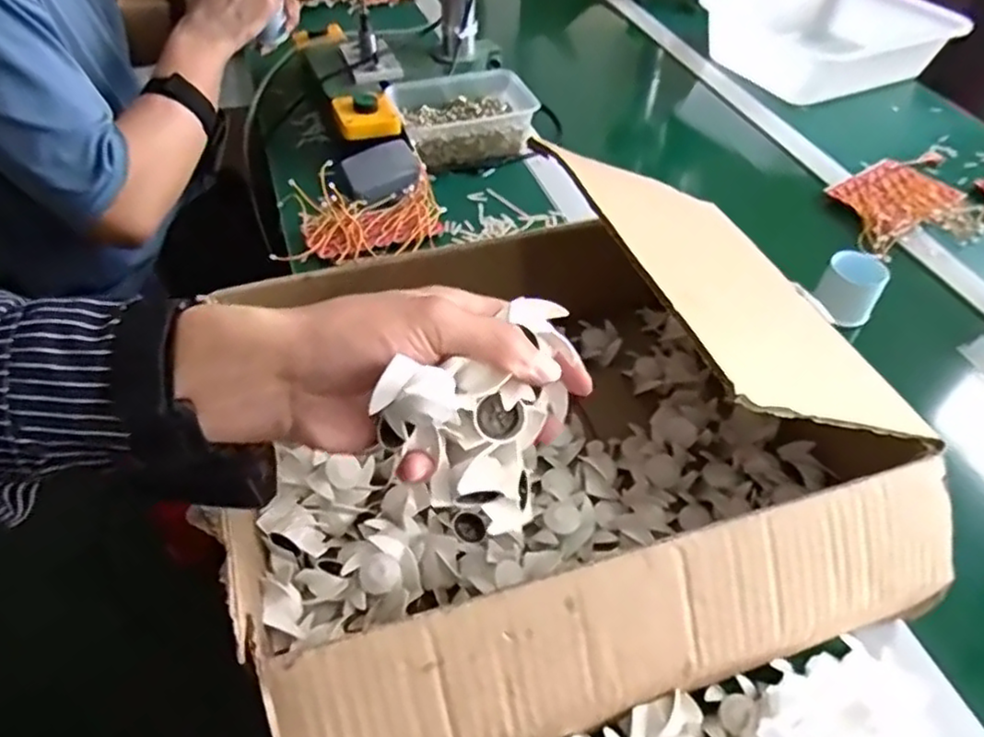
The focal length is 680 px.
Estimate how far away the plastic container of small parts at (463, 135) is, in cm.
85.3
